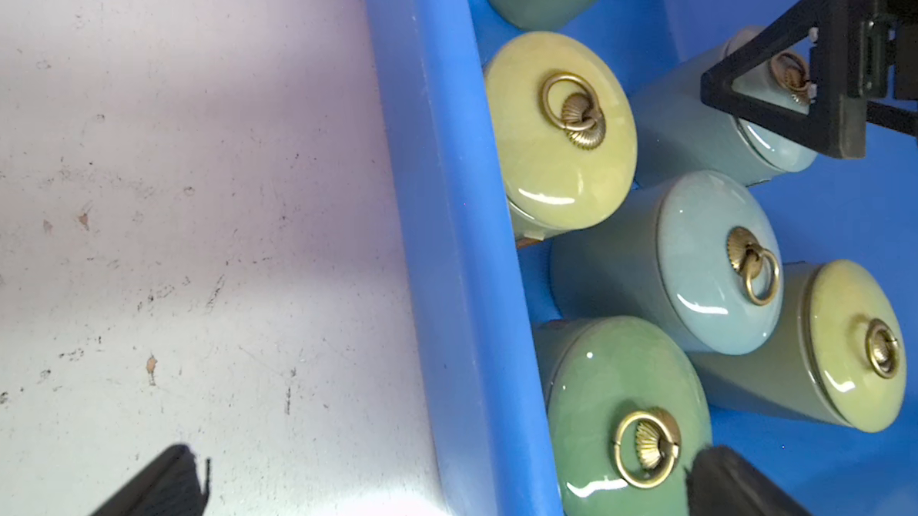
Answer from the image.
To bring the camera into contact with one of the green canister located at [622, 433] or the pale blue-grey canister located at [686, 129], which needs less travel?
the green canister
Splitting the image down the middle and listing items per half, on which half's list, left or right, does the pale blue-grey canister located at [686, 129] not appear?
left
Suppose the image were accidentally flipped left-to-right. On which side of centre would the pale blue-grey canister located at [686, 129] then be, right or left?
left
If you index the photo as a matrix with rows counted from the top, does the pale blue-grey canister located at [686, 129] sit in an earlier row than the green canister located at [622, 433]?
yes
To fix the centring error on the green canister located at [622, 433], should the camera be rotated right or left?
right
